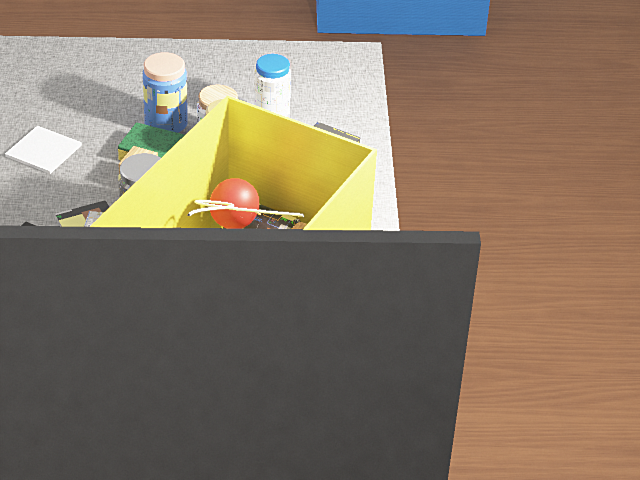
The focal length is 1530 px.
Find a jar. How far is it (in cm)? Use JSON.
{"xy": [273, 84], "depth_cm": 255.3}
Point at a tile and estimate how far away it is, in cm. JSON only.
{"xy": [43, 149], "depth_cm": 257.6}
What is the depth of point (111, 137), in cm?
261.9
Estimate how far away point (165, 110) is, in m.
2.586
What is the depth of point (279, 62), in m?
2.561
